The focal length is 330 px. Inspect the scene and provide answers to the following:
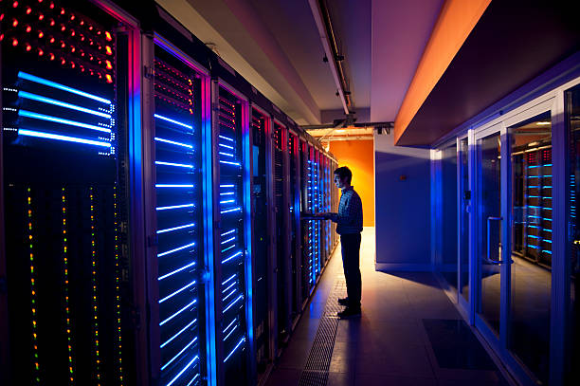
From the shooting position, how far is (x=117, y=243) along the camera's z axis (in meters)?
1.06

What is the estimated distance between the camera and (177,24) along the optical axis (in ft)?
4.61

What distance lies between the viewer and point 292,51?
450cm

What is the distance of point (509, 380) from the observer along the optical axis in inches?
102

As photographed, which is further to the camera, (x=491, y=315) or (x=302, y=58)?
(x=302, y=58)

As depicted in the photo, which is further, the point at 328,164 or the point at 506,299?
the point at 328,164

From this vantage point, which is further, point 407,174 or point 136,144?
point 407,174

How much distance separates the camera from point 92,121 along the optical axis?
98 centimetres

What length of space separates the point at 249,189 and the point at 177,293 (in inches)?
36.3

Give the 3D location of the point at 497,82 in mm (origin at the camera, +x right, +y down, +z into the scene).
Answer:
(1417, -759, 2285)

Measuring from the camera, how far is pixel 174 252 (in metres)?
1.46

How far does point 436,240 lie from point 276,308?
164 inches

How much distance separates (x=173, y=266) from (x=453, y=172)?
5374mm

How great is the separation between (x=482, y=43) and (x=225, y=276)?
1.81 m

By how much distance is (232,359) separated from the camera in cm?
202

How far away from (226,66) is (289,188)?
62.3 inches

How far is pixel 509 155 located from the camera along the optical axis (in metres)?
2.77

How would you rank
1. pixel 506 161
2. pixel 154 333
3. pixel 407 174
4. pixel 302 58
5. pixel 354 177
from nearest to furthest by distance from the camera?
1. pixel 154 333
2. pixel 506 161
3. pixel 302 58
4. pixel 407 174
5. pixel 354 177

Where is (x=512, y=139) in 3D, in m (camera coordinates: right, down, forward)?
(1.88, -0.45, 2.82)

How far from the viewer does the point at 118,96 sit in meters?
1.10

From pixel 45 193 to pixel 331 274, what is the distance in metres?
5.53

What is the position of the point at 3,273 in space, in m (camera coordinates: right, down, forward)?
(-0.61, 0.17, 0.71)

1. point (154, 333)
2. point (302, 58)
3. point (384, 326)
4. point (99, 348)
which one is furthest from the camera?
point (302, 58)
